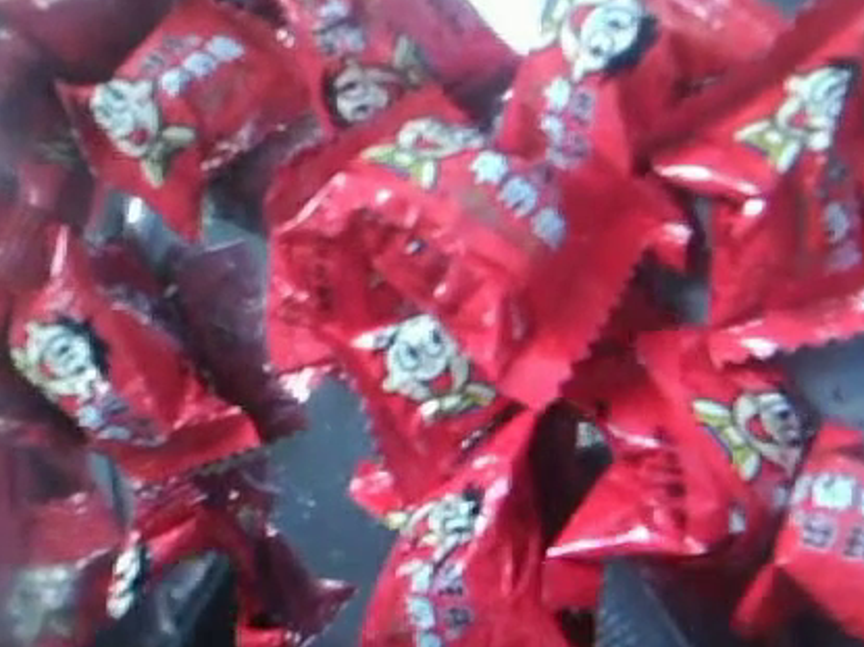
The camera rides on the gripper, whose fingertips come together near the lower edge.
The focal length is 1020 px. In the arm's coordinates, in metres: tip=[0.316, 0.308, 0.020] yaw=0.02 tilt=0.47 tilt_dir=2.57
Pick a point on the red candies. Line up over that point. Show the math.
Red candies: at (429, 346)
Spot straight below the gripper: (452, 599)
Error right in the image: about -0.004 m
Error up in the image: about 0.032 m
Image right, in the arm's axes = (cos(yaw), sin(yaw)) = (cos(0.02), sin(0.02)) = (1.000, 0.020)
Image up, in the arm's axes = (-sin(yaw), cos(yaw)) = (-0.020, 1.000)
Move = error right * image right + error up * image up = -0.004 * (1.000, 0.020) + 0.032 * (-0.020, 1.000) = (-0.005, 0.032) m
Goal = tip + move = (0.316, 0.308) + (-0.005, 0.032) = (0.311, 0.340) m
Distance to move = sqrt((-0.005)^2 + 0.032^2) = 0.032 m
Lined up to begin with (within 0.02 m)? 0.032 >= 0.02, so no
